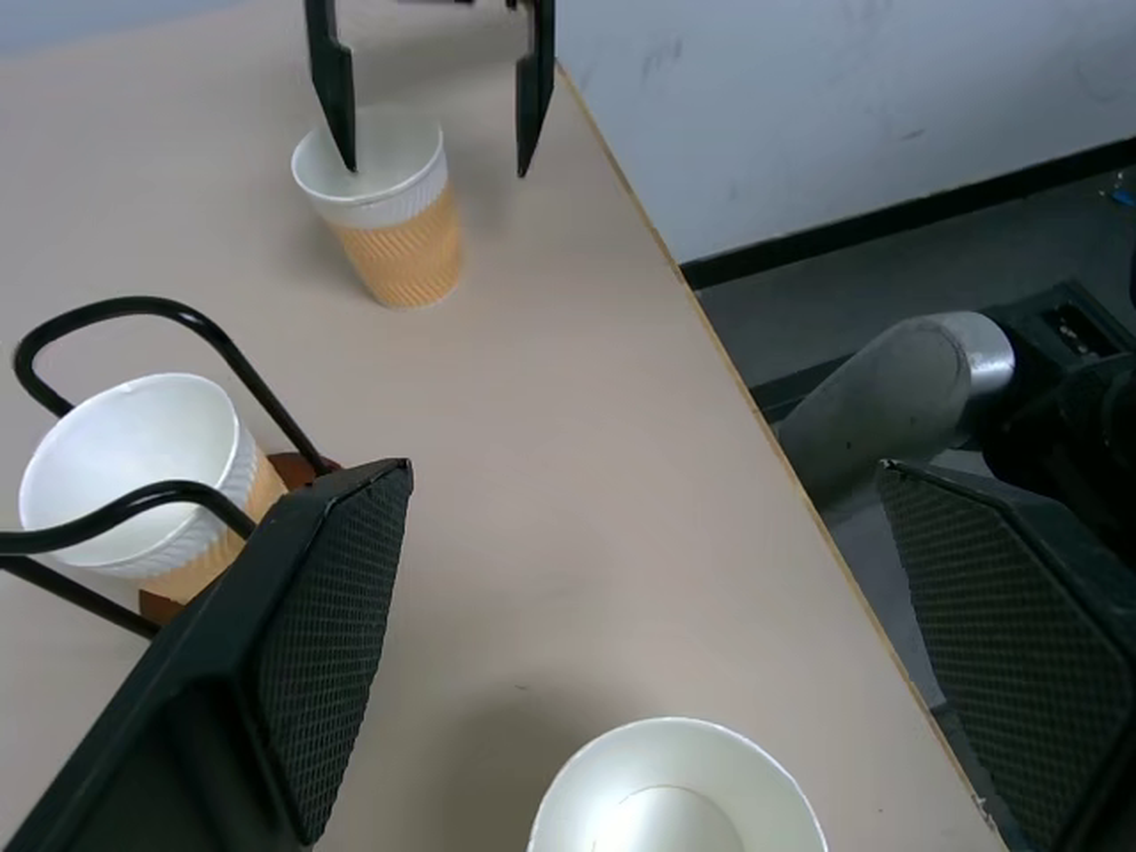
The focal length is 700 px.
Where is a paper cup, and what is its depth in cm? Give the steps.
Position in the image: (393, 212)
Opposite edges: (339, 239), (445, 168)
Size in pixels = √((445 - 339)² + (239 - 168)²) = 128 px
Physical size ≈ 6.1 cm
Distance from the camera = focal length · physical size / size in pixels = 700 · 6.1 / 128 = 33.4 cm
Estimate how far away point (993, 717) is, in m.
0.08
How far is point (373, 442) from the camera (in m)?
0.33
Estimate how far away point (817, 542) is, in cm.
29.5
